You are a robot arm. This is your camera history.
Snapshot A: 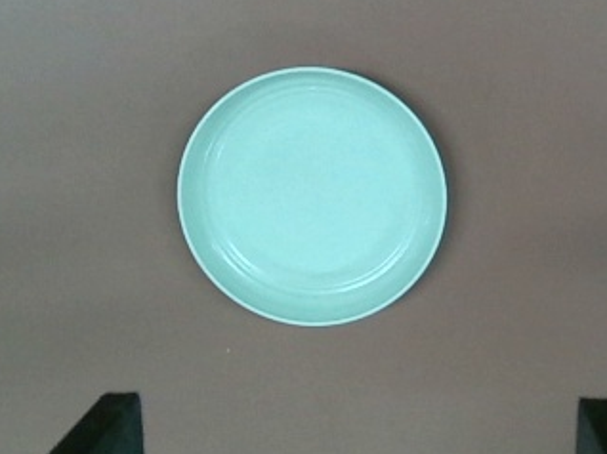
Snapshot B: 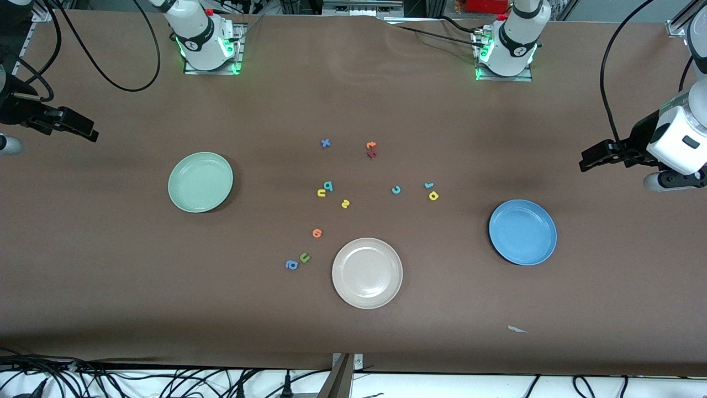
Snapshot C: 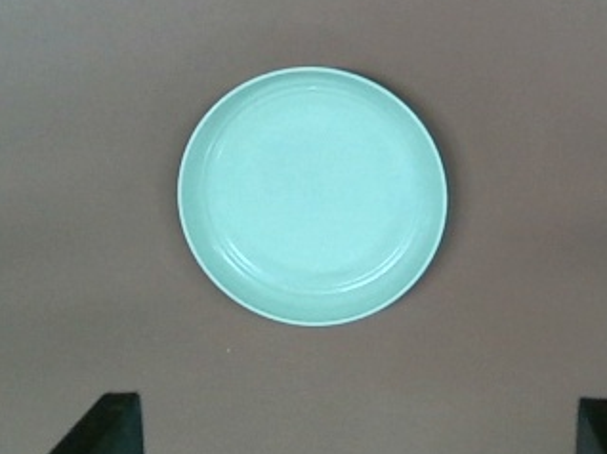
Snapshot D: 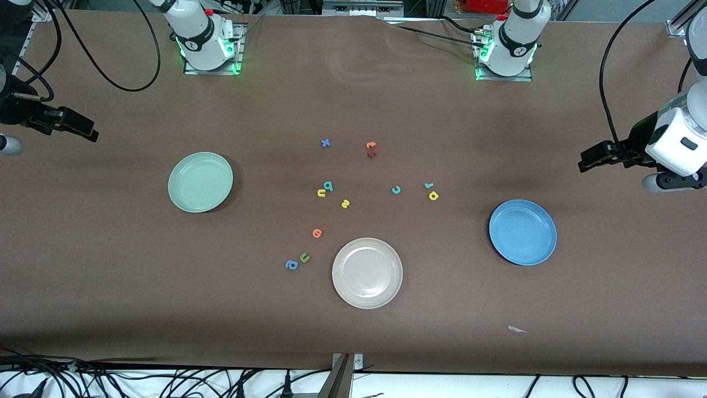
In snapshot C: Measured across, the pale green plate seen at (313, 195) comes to 0.201 metres.
